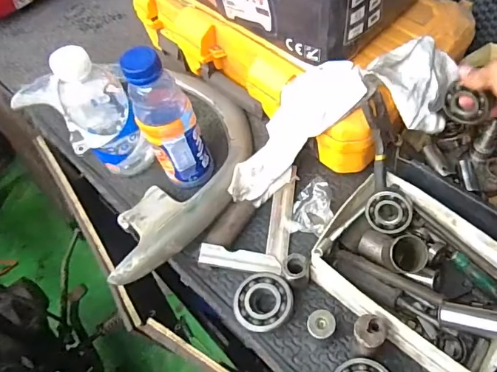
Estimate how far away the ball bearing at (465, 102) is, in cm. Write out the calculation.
Edge pixels: (445, 99), (489, 115)
Physical span ≈ 5.5 cm
Span in the image = √((489 − 445)² + (115 − 99)²) = 47 px
Focal length ≈ 440 px
Depth = focal length × physical span / span in the image = 440 × 5.5 / 47 = 51.5 cm
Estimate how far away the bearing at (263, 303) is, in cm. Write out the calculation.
Edge pixels: (232, 303), (294, 303)
Physical span ≈ 7.1 cm
Span in the image = 294 − 232 = 62 px
Depth = focal length × physical span / span in the image = 440 × 7.1 / 62 = 50.4 cm
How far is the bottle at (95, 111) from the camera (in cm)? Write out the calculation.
Edge pixels: (71, 44), (123, 175)
Physical span ≈ 18.1 cm
Span in the image = √((123 − 71)² + (175 − 44)²) = 141 px
Depth = focal length × physical span / span in the image = 440 × 18.1 / 141 = 56.5 cm
